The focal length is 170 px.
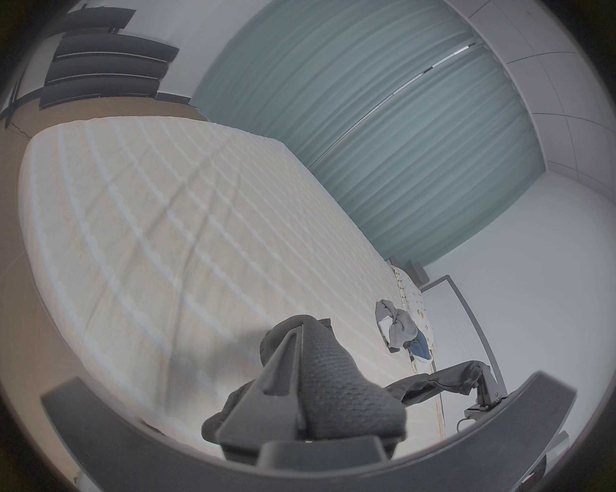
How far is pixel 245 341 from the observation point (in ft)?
0.78

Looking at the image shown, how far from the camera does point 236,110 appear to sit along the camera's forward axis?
131.0cm

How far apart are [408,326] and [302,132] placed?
1631 mm

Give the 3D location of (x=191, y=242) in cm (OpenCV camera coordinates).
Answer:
(-20.6, -0.5, 26.2)

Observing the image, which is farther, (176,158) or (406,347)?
(406,347)

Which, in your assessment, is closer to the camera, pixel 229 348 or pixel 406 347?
pixel 229 348

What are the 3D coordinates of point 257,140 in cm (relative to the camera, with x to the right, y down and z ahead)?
(-28.0, -60.0, 83.5)

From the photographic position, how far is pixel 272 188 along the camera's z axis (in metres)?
0.61

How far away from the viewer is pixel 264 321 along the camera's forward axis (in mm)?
287

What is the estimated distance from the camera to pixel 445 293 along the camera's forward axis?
4.090ft

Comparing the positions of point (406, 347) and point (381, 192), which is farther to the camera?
point (381, 192)

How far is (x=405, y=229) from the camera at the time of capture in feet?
5.18

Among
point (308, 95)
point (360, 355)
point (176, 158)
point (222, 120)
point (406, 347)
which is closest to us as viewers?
point (176, 158)

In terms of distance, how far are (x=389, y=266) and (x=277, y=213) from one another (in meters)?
1.27

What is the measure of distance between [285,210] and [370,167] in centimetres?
116.8

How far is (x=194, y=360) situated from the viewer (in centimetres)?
16.7

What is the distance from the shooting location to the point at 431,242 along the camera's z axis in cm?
158.5

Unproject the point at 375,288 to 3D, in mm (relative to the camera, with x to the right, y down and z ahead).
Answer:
(363, 226, 830)

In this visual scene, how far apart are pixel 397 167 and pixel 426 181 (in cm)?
32.6

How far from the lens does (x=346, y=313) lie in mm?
500

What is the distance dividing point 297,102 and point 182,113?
1.21m

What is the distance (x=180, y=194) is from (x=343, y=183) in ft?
4.68

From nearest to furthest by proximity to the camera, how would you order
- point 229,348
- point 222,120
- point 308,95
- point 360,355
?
point 229,348 → point 360,355 → point 308,95 → point 222,120
